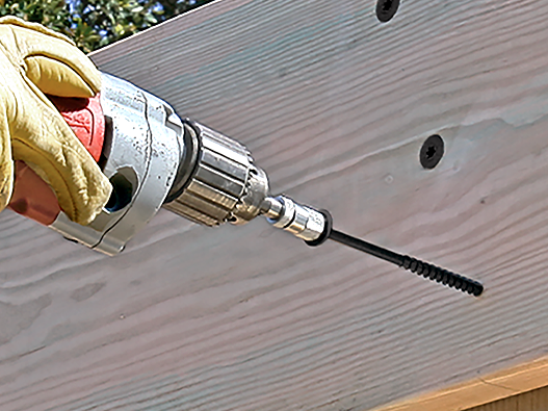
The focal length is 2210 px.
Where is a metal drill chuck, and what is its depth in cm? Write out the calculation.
Location: (216, 179)
Edge pixels: (183, 122), (248, 221)
Apparent size = √((248 − 183)² + (221 − 122)²) = 118 px
Physical size ≈ 6.0 cm
Distance = focal length × physical size / apparent size = 2210 × 6.0 / 118 = 112.4 cm
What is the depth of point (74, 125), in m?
1.05
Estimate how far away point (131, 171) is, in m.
1.07
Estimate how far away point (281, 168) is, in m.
1.26
